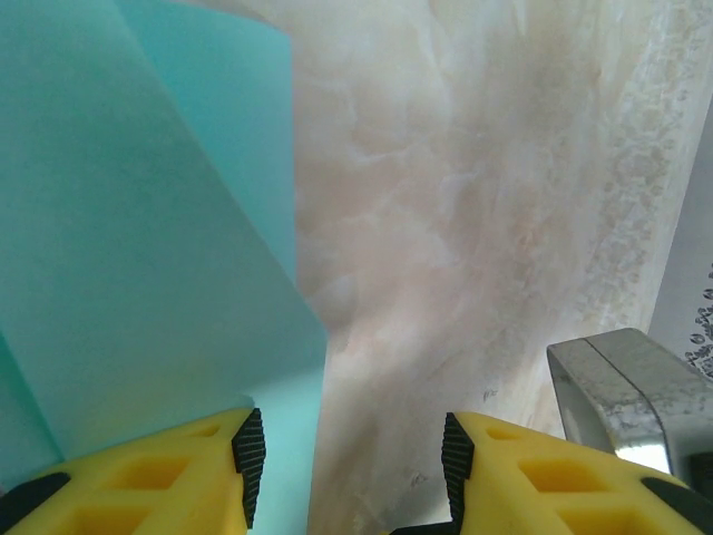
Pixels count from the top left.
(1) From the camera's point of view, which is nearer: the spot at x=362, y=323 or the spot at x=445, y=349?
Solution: spot at x=362, y=323
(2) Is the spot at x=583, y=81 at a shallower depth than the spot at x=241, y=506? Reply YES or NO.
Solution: NO.
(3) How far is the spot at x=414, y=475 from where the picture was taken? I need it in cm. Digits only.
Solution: 16
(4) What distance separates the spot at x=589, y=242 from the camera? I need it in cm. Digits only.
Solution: 25
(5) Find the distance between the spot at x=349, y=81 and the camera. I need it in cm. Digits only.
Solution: 9
